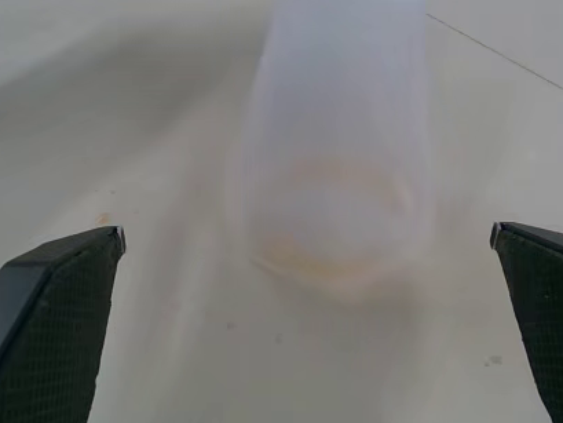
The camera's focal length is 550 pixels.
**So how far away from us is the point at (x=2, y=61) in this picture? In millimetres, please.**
Maybe 341mm.

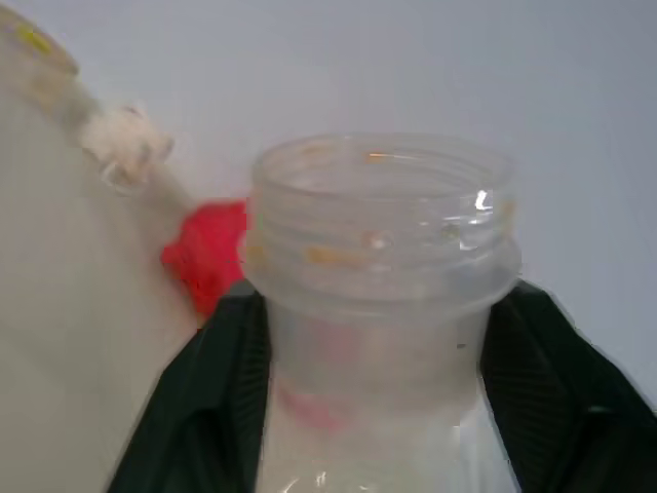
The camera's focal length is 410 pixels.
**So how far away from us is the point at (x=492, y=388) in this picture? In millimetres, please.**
Maybe 79mm.

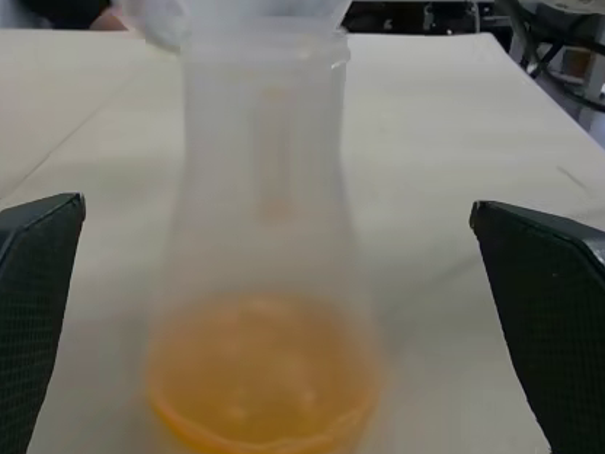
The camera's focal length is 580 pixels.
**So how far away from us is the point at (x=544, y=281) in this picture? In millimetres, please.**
Maybe 85mm.

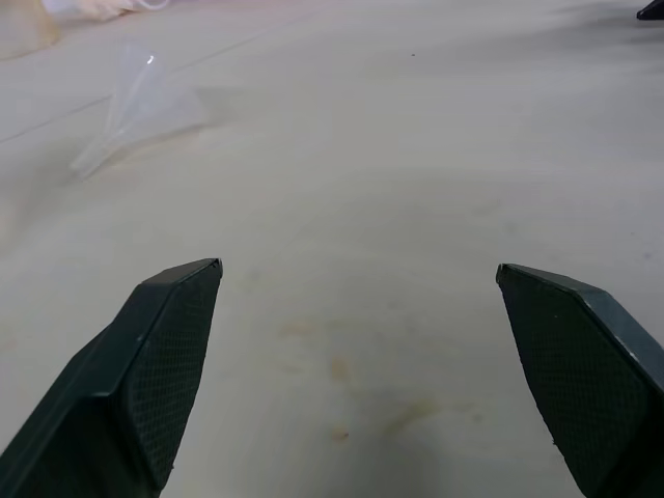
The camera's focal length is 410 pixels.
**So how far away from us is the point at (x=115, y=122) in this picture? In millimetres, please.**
Maybe 261mm.

